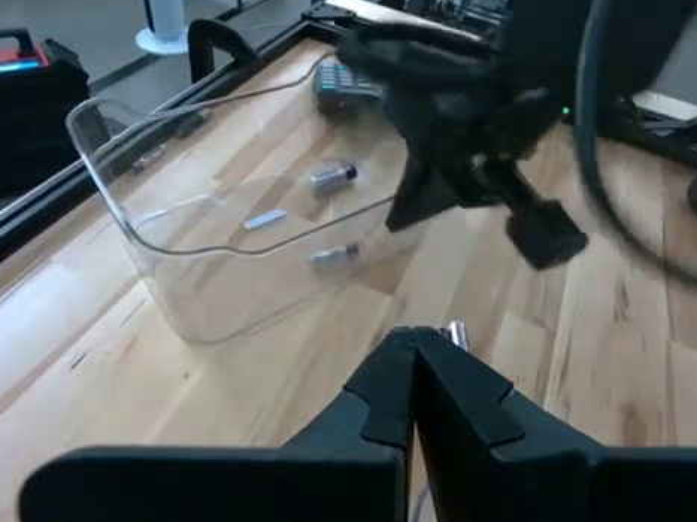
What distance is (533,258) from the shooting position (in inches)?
9.73

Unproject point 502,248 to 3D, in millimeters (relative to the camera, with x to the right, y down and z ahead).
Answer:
(145, -12, 448)

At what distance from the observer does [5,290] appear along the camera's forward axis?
1.192 ft

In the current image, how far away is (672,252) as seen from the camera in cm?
46.7

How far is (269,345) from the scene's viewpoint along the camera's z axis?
13.98 inches

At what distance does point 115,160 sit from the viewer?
463 millimetres

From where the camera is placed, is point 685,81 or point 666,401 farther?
point 685,81

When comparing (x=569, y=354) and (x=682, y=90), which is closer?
(x=569, y=354)

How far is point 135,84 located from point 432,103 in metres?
2.448

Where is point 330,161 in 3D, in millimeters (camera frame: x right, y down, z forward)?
(-18, -103, 507)

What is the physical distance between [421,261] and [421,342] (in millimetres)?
335

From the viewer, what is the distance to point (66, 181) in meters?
0.428

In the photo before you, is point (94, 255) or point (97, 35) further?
point (97, 35)

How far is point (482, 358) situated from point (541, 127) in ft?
0.605

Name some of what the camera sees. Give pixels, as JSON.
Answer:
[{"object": "clear tray", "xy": [215, 231]}]

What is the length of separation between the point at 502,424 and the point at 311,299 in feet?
1.075

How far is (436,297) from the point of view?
15.69 inches

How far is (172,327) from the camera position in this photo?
0.358m
